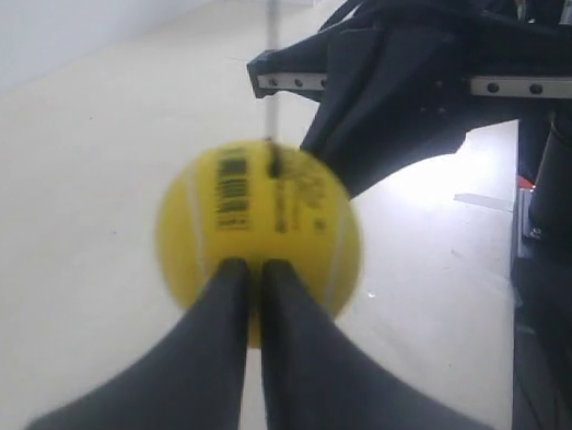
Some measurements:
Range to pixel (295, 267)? 12.8 centimeters
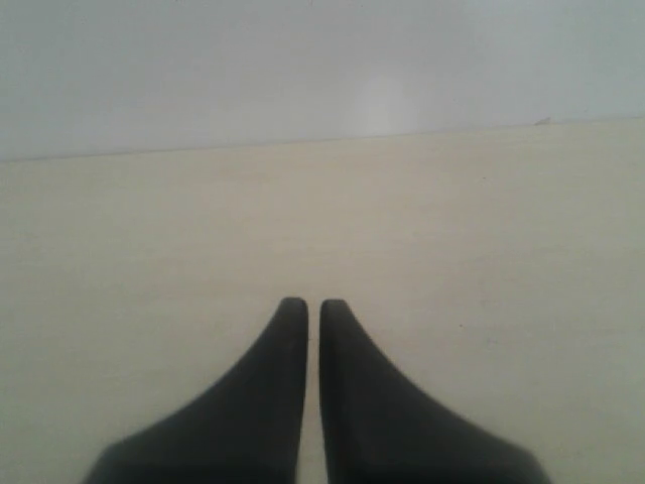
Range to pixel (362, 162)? 62.2 centimeters
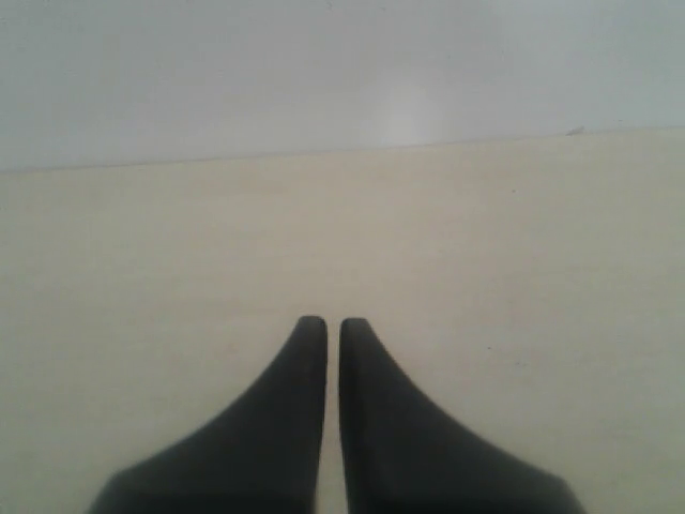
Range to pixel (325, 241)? 50.5 centimeters
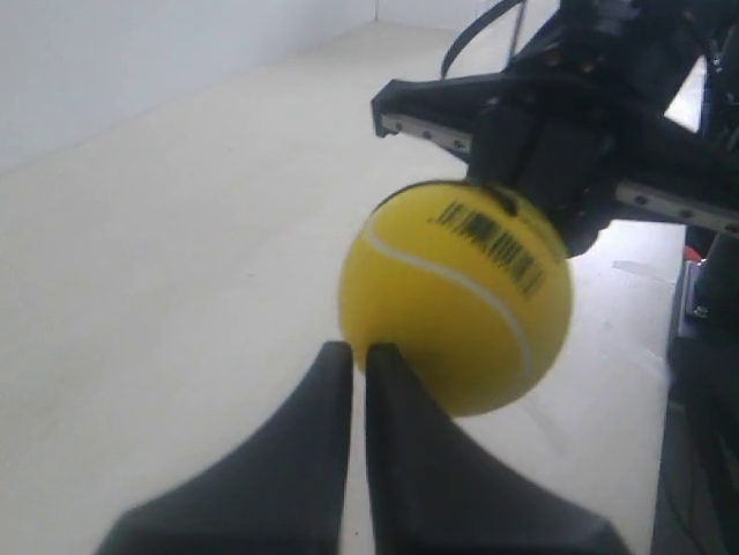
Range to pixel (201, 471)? 35.7 centimeters
